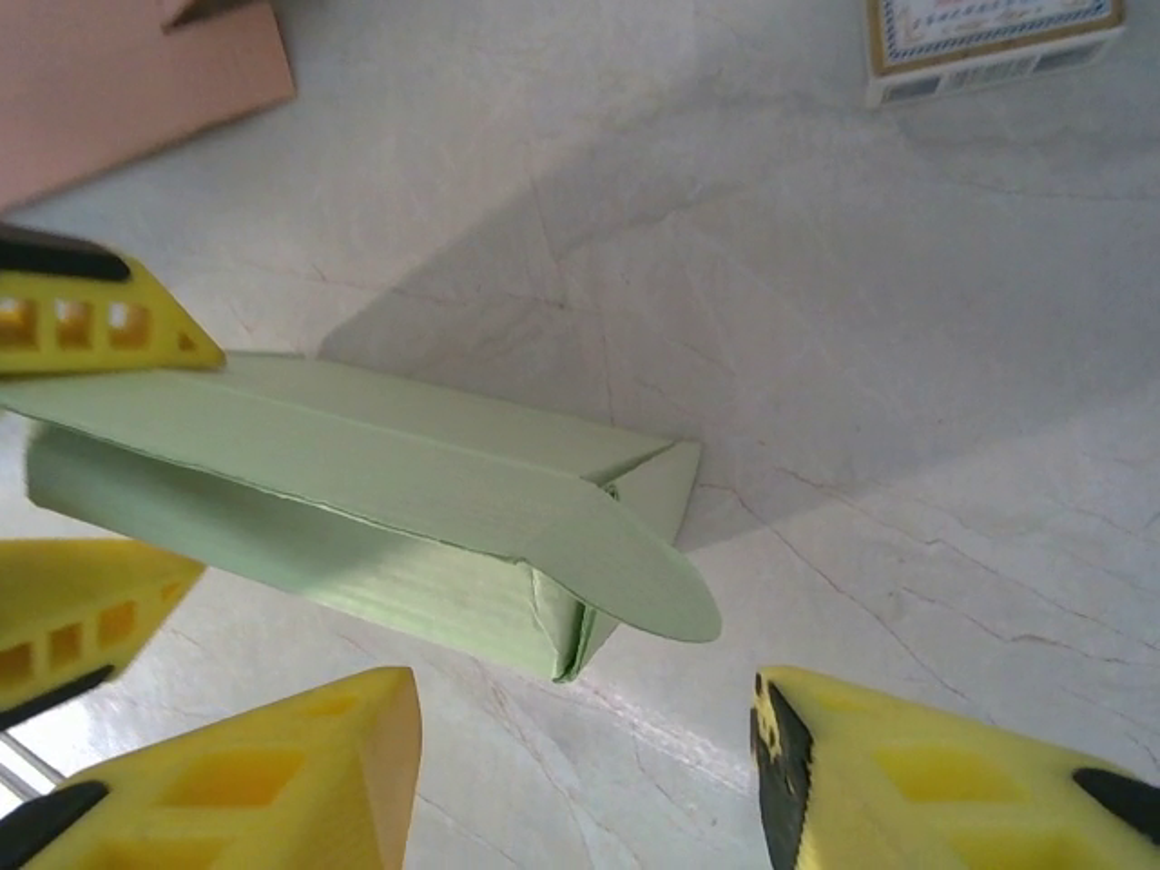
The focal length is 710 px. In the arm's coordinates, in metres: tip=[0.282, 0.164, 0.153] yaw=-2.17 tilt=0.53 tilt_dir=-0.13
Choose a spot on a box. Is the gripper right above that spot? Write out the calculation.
Box: at (932, 46)
Going straight down, the gripper lands at: (696, 549)
Gap right in the image: about 0.068 m
Gap up in the image: about 0.140 m
Image right, in the arm's axes = (cos(yaw), sin(yaw)) = (cos(-2.17), sin(-2.17)) = (-0.564, -0.826)
Image up, in the arm's axes = (-sin(yaw), cos(yaw)) = (0.826, -0.564)
Move = gap right * image right + gap up * image up = 0.068 * (-0.564, -0.826) + 0.140 * (0.826, -0.564) = (0.077, -0.135) m
Goal = tip + move = (0.282, 0.164) + (0.077, -0.135) = (0.359, 0.029) m
Distance to move = sqrt(0.077^2 + (-0.135)^2) = 0.155 m
Lined up (within 0.02 m)? 0.155 >= 0.02, so no
